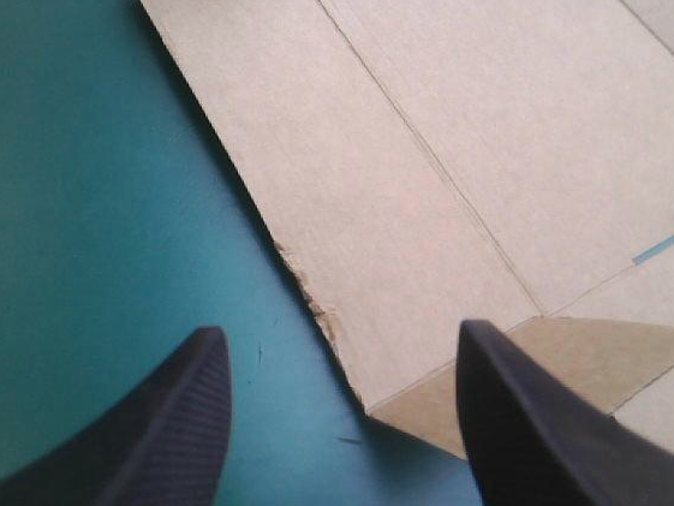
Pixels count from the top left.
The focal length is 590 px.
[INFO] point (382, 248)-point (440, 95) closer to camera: Point (382, 248).
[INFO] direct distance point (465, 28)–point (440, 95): 55 mm.
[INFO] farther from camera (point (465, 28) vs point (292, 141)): Point (465, 28).
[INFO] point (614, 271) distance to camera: 278 mm.
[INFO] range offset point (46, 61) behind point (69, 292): 51 mm.
